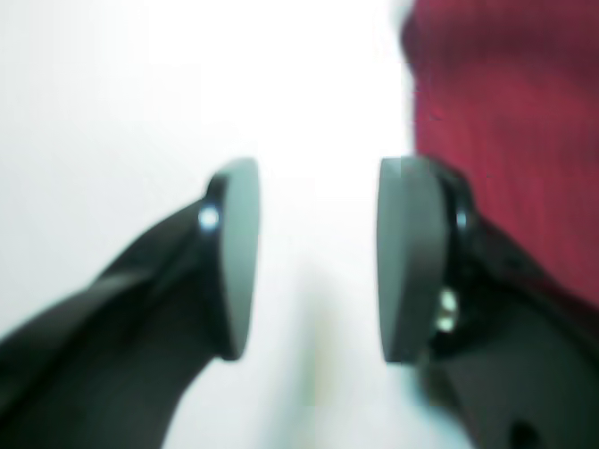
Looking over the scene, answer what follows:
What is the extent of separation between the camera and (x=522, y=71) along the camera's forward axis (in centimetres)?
15.9

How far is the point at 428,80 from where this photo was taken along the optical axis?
0.16 metres

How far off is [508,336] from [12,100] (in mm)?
219

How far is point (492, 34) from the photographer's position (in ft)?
0.53

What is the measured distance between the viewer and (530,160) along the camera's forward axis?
0.16m

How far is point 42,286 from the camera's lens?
0.649ft

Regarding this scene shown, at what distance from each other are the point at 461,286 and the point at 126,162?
0.15 m

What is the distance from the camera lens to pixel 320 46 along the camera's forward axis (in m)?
0.17

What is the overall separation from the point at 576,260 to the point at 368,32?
0.10 m

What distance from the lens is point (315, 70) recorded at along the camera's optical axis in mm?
174

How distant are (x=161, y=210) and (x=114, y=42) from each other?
0.07 meters

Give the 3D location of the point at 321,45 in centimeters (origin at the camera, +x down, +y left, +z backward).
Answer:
(-6.4, -0.8, -17.4)

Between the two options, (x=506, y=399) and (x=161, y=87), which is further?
(x=161, y=87)

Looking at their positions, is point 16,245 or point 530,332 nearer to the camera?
point 530,332

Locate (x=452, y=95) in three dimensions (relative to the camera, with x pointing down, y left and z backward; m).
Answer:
(-0.044, -0.052, -0.161)

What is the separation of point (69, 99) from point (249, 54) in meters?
0.08

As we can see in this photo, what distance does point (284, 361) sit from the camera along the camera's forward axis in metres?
0.17

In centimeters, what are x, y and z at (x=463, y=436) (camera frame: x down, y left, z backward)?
(6.7, -5.2, -15.1)

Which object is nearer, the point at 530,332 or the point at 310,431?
the point at 530,332

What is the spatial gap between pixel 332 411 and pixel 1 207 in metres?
0.16

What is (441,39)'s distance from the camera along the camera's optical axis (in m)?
0.16
